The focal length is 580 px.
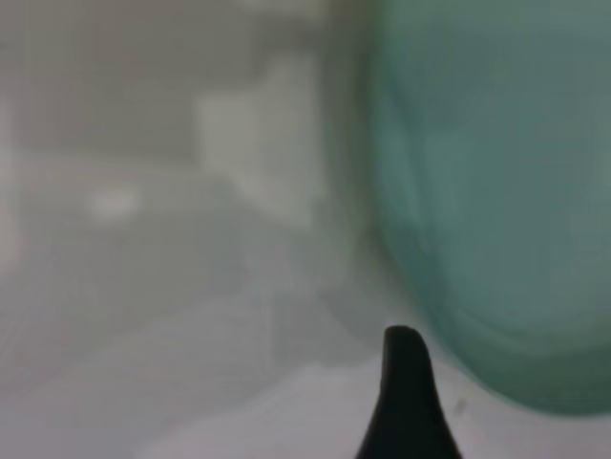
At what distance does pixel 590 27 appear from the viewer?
0.206 meters

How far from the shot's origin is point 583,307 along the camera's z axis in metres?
0.233

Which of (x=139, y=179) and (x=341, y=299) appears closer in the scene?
(x=139, y=179)

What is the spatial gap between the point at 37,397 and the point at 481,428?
0.161m

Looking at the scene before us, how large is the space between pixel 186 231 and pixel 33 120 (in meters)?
0.050

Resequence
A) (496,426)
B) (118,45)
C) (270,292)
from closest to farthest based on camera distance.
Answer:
(118,45)
(270,292)
(496,426)

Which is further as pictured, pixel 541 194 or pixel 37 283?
pixel 541 194

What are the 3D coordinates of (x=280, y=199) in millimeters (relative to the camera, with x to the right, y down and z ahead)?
(-10, -12, 183)

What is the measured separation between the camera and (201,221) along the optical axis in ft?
0.578

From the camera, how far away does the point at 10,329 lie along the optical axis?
0.164 metres

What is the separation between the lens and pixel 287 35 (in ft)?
0.567

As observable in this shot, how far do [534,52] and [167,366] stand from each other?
0.522 feet

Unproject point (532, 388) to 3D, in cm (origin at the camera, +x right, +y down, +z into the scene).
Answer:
(8.7, 6.0, 23.4)

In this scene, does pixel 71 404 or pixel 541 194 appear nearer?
pixel 71 404

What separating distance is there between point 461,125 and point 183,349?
11.7cm

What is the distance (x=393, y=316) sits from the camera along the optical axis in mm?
207

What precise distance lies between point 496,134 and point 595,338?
0.321ft

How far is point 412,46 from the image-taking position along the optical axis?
0.608ft

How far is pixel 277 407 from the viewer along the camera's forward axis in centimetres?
19.9

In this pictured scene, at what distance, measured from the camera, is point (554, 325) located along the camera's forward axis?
23.0cm

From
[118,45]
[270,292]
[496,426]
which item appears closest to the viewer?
[118,45]

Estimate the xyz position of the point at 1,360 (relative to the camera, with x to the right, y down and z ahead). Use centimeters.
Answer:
(-8.7, 3.5, 16.5)

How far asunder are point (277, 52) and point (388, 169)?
0.169 feet
